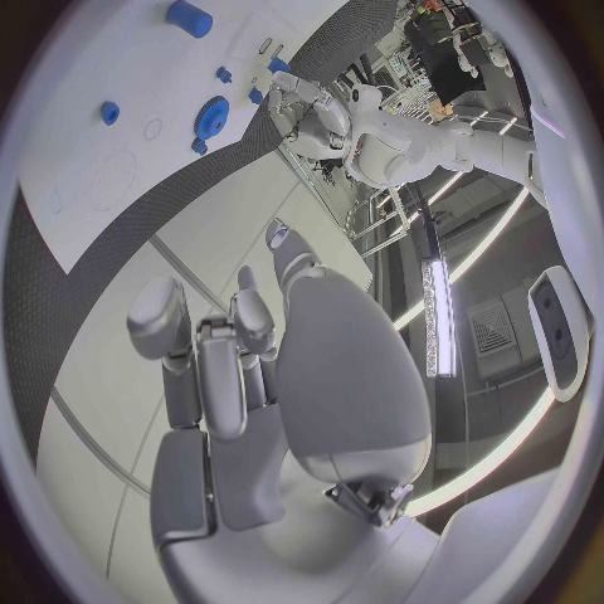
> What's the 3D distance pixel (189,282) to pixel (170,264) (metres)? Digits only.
0.137
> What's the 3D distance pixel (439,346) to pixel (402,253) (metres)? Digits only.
2.681
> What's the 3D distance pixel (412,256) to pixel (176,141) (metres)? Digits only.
3.162
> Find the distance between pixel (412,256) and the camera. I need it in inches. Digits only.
97.1
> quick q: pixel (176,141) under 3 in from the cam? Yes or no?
No.
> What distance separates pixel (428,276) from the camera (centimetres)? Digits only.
56.9
